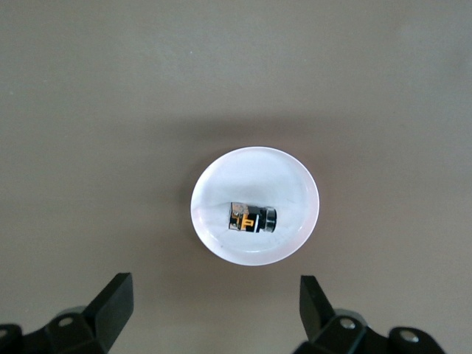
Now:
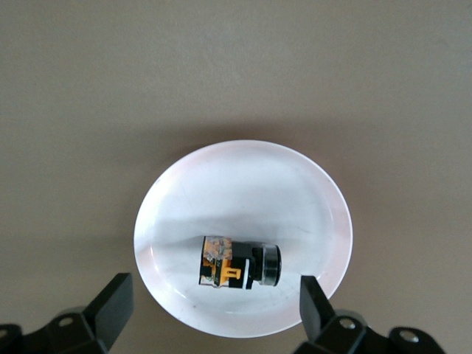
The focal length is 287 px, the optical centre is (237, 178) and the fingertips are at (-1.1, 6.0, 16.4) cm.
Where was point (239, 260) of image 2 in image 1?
[252, 215]
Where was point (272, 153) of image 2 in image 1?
[274, 154]
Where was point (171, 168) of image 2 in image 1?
[215, 162]
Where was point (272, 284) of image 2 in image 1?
[270, 231]
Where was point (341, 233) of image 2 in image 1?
[312, 204]
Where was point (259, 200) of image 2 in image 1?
[264, 181]
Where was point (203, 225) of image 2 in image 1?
[231, 195]
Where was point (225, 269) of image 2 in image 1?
[244, 220]
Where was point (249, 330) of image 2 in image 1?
[256, 261]
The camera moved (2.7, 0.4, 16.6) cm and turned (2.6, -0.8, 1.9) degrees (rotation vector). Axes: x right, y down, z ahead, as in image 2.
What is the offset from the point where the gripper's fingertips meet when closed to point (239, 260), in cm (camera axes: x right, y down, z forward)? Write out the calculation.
Same point in image 1: (252, 215)
Lens distortion: small
With the camera's turn undone = (252, 215) rotated by (-2.6, 0.8, -1.9) degrees = (258, 228)
Parallax in y = 228 - 260 = -32 px
Pixels from centre = 228 - 178 = 50 px
Depth = (focal length × move down - pixels from centre × move ahead) / parallax = (287 × 0.4 - 50 × 16.6) / (-32) = (114.8 - 830) / (-32) = -715.2 / (-32) = 22.4 cm
Right of the camera = (x - centre x) × depth / focal length = (239 - 237) × 22.4 / 287 = 0.2 cm
Down from the camera = (y - centre y) × depth / focal length = (260 - 178) × 22.4 / 287 = 6.4 cm
From the fingertips = (right, down, depth) - fingertips = (0.2, 6.4, 22.4) - (-1.1, 6.0, 16.4) = (1.3, 0.4, 6.0) cm
Would the fingertips close on that exact spot? no
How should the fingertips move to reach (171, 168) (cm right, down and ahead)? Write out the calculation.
Same point in image 1: (215, 162)
Lens distortion: small
With the camera's turn undone = (215, 162) rotated by (-2.6, 0.8, -1.9) degrees = (219, 176)
Parallax in x = 219 - 171 = 48 px
Pixels from centre = 219 - 237 = -18 px
Depth = (focal length × move right - pixels from centre × move ahead) / parallax = (287 × 2.7 - (-18) × 16.6) / 48 = (774.9 - (-298.8)) / 48 = 1073.7 / 48 = 22.4 cm
Right of the camera = (x - centre x) × depth / focal length = (171 - 237) × 22.4 / 287 = -5.2 cm
Down from the camera = (y - centre y) × depth / focal length = (168 - 178) × 22.4 / 287 = -0.8 cm
From the fingertips = (right, down, depth) - fingertips = (-5.2, -0.8, 22.4) - (-1.1, 6.0, 16.4) = (-4.1, -6.8, 6.0) cm
Would the fingertips close on that exact spot? no
